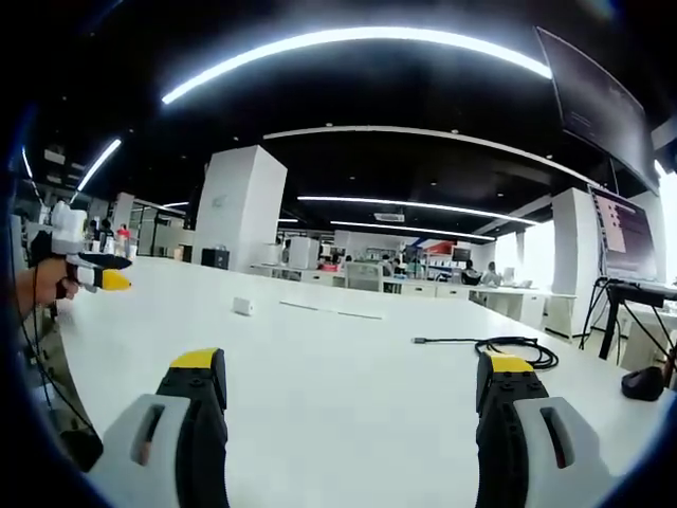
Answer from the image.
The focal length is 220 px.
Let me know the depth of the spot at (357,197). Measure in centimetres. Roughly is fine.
526 cm
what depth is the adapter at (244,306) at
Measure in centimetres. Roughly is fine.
44 cm
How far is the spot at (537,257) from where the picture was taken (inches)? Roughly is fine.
157 in
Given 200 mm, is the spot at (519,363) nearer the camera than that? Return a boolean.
true
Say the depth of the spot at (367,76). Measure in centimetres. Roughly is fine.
183 cm
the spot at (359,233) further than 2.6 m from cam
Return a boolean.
true
